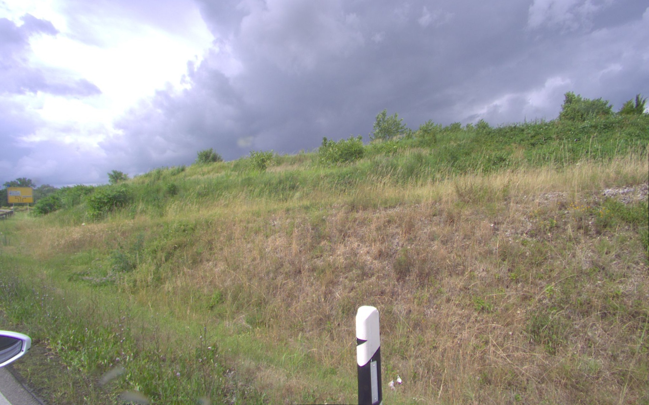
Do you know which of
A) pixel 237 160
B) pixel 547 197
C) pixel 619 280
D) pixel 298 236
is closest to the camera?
pixel 619 280

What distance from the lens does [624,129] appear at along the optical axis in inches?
654

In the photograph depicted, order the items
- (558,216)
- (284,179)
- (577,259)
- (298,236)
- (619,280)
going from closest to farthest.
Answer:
1. (619,280)
2. (577,259)
3. (558,216)
4. (298,236)
5. (284,179)

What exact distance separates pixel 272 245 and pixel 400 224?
301cm

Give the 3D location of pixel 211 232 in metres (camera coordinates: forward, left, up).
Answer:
(9.42, 3.23, -0.66)

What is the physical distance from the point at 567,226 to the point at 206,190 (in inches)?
721

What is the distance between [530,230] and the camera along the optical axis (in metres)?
5.48

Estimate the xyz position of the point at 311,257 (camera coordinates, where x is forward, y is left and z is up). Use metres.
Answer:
(6.82, 0.28, -0.96)

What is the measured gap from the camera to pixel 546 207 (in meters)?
5.72

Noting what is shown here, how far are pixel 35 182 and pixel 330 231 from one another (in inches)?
3610

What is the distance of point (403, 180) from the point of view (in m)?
14.6

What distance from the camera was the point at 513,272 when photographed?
4.89 m

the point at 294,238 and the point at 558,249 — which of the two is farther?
the point at 294,238

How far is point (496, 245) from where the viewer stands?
5484 millimetres

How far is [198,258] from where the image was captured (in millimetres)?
8440

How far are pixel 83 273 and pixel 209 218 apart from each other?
3.54 m

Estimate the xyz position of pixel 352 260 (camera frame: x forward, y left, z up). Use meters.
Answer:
(6.28, -0.53, -0.95)

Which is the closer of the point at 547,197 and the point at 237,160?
the point at 547,197

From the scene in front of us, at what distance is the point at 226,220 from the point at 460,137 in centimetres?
1595

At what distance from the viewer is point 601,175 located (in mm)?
6271

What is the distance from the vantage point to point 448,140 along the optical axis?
20.9 m

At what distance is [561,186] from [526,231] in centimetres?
171

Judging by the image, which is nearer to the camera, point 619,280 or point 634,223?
point 619,280
